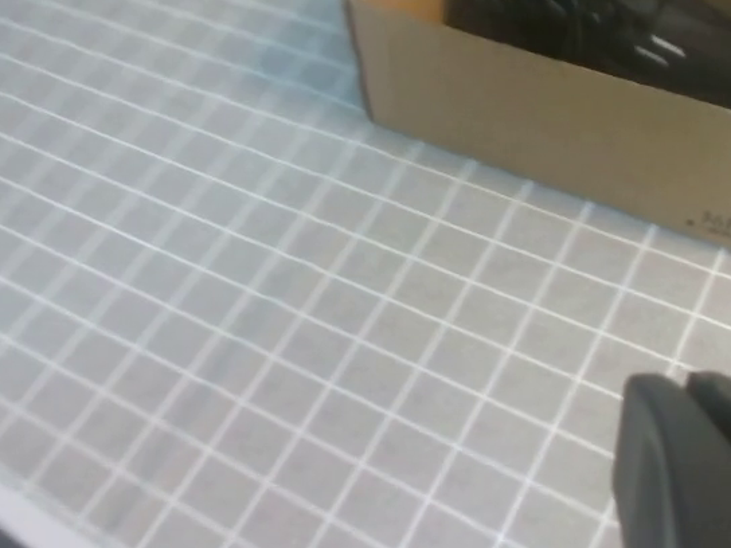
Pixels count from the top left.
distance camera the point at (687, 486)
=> I'd say 8.8 cm.
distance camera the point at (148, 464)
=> I'd say 53.0 cm.
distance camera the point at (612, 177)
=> I'd say 56.3 cm.
